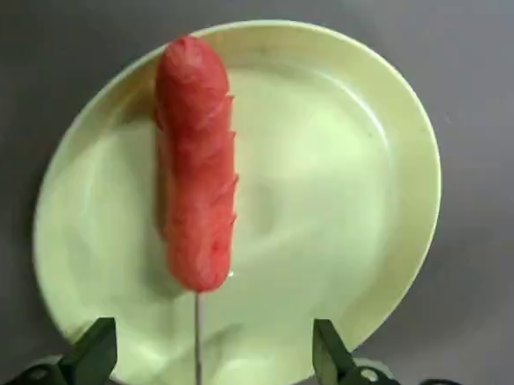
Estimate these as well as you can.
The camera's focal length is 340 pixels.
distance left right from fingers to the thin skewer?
1.1 cm to the left

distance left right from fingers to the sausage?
0.6 cm to the left

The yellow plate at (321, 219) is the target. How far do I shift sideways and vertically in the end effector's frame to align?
5.2 cm to the right, 4.6 cm up

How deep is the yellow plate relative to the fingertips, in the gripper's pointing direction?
2.6 cm

